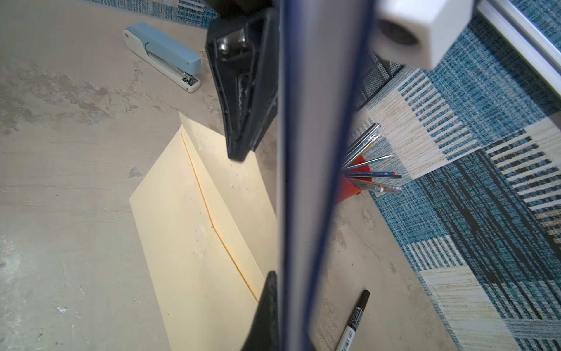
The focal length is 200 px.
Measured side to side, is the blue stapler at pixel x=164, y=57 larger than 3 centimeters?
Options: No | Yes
Yes
